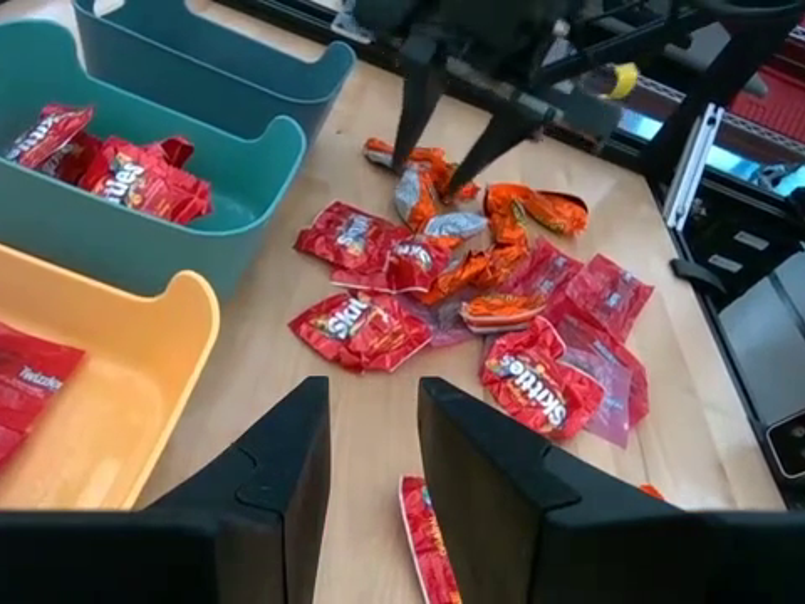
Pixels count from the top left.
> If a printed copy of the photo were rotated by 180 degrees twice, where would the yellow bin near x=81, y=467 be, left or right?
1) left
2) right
1
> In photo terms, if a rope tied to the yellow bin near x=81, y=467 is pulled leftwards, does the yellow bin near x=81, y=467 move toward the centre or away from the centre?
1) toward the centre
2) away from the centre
2
